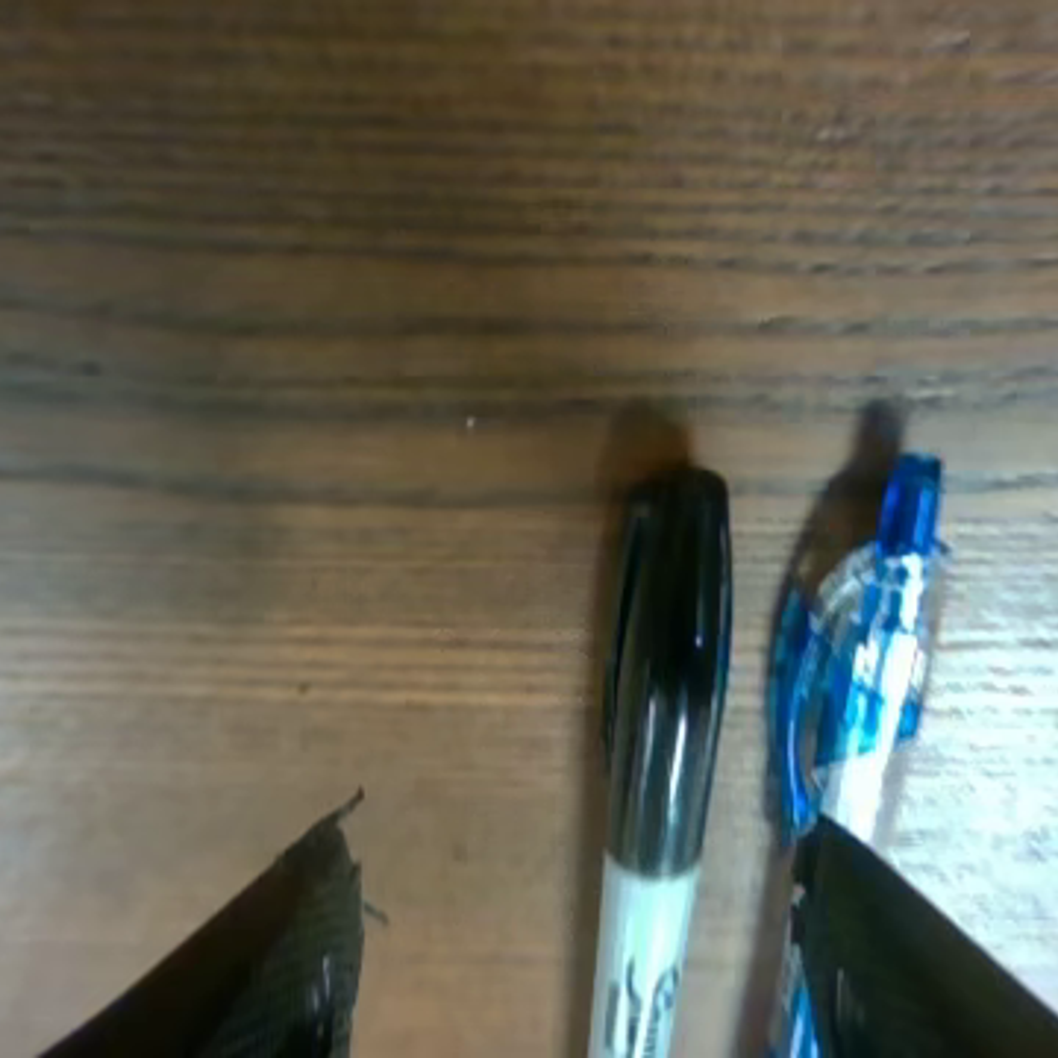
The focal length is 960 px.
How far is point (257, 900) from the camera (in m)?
0.075
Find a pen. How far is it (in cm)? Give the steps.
Position in the image: (668, 662)
Opposite edges: (606, 758), (711, 770)
Apparent span = sqrt((711 - 606)^2 + (770 - 758)^2) = 106 px
Physical span ≈ 1.3 cm
Depth = focal length * physical span / apparent span = 960 * 1.3 / 106 = 11.8 cm
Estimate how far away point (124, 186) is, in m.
0.103
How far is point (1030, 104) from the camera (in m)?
0.099
